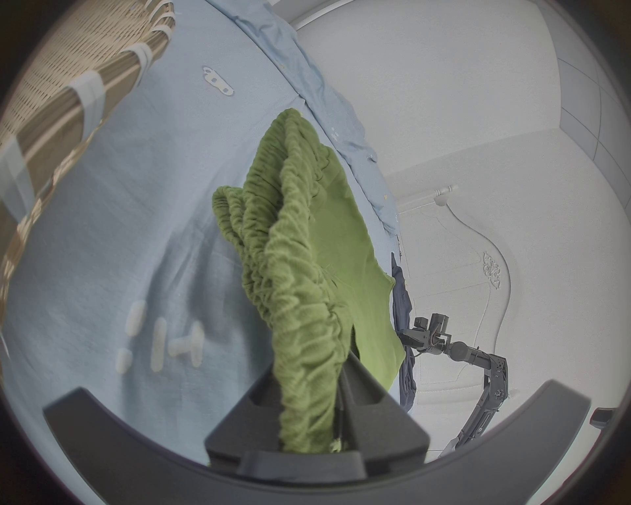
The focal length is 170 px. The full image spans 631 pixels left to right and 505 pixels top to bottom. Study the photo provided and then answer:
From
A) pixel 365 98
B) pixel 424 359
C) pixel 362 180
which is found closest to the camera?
pixel 362 180

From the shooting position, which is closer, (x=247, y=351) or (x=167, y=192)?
(x=167, y=192)

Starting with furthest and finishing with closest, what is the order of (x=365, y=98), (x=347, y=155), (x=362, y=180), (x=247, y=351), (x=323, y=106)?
(x=365, y=98), (x=362, y=180), (x=347, y=155), (x=323, y=106), (x=247, y=351)

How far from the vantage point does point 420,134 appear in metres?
1.187

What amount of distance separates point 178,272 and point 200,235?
2.8 centimetres

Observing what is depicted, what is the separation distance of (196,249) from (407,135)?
1.787m

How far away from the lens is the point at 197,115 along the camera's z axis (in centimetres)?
10.2

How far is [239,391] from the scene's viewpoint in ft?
0.285

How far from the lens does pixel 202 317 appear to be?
0.084 metres

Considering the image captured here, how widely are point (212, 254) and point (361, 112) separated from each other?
5.263 feet

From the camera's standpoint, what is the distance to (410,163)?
1.465 metres

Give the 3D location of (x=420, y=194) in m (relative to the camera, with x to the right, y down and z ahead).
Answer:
(0.862, -0.482, 1.222)

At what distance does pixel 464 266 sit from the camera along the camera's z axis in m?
0.819

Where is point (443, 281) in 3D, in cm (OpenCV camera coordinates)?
(77.0, 17.2, 86.7)

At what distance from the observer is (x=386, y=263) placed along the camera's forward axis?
0.616 m

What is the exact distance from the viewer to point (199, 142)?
0.337 ft

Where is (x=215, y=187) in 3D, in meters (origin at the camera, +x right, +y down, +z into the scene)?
(-0.073, -0.048, 0.110)

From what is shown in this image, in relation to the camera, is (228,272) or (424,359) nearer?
(228,272)

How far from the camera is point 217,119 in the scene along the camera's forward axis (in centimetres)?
12.0

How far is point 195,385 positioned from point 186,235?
0.284ft

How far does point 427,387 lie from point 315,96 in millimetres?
1312

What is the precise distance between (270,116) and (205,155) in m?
0.150

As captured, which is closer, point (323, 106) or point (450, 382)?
point (323, 106)
